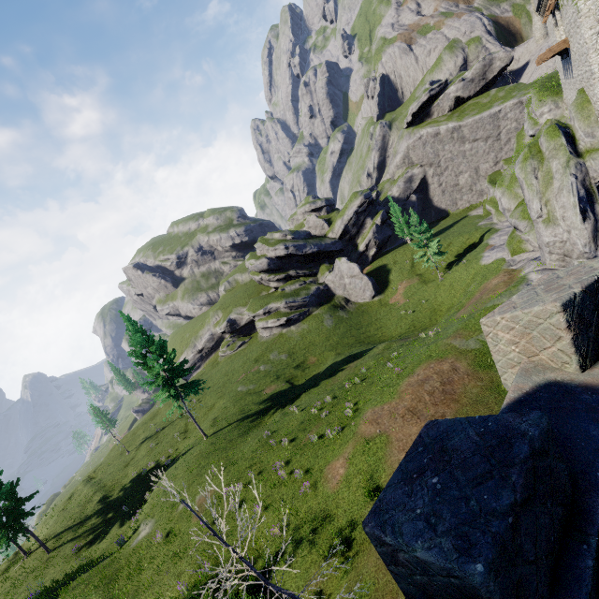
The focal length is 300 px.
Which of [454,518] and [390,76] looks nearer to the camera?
[454,518]

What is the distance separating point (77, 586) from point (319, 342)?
33.3 metres

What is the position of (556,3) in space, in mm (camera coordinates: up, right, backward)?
(22918, 19877, -23172)

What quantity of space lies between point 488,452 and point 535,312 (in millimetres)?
2063

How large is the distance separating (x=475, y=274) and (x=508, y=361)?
3573cm

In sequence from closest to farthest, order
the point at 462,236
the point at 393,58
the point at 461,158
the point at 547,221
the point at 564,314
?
the point at 564,314 < the point at 547,221 < the point at 462,236 < the point at 461,158 < the point at 393,58

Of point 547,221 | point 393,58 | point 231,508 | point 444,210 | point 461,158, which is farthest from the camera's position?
point 393,58

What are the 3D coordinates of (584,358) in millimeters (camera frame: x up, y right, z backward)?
(-687, 3295, -3463)

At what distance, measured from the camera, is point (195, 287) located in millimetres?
76250

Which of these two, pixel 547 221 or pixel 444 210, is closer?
pixel 547 221

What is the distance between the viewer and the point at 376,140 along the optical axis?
238ft

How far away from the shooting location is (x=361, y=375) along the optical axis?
93.9 feet

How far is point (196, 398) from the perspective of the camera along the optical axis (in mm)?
44656

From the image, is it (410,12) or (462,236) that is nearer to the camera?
(462,236)

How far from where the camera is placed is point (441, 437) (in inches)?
117

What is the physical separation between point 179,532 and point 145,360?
15.3 meters

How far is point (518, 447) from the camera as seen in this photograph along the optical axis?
7.23 feet

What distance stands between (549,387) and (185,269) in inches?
3264

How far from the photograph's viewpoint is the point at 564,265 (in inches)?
846

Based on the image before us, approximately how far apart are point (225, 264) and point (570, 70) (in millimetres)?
68596

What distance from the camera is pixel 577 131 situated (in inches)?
850

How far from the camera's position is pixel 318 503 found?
16.0m

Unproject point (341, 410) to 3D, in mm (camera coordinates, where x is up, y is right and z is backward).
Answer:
(-8725, 3277, -23562)
